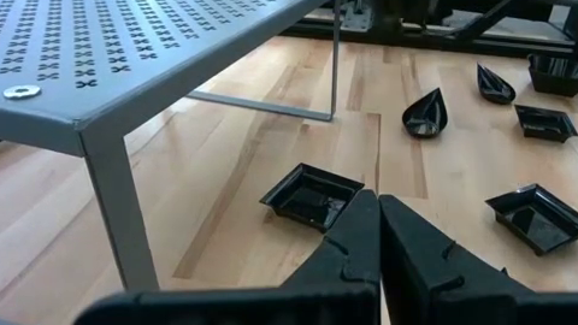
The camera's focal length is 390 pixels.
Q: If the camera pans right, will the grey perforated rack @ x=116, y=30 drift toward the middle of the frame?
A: no
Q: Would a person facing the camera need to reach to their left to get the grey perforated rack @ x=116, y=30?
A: no
